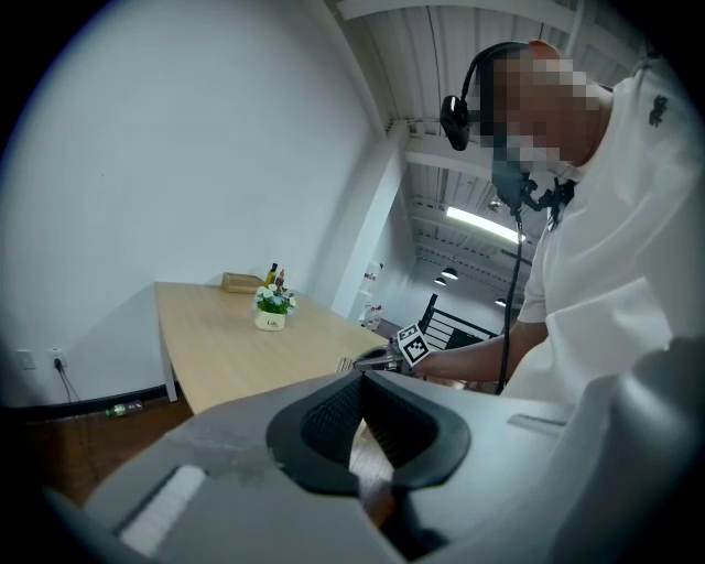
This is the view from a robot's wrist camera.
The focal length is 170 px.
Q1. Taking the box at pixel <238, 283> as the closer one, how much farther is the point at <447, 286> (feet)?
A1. About 11.3 ft further away.

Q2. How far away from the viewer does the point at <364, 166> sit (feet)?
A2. Depth: 5.1 ft.

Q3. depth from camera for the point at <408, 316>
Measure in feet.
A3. That's 14.4 ft.

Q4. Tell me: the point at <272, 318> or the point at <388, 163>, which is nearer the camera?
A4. The nearer one is the point at <272, 318>.

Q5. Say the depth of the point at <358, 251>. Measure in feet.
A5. Estimated at 5.4 ft.

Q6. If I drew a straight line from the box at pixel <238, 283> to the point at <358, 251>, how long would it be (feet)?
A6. About 3.7 ft.

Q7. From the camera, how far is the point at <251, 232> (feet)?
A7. Its depth is about 2.9 ft.

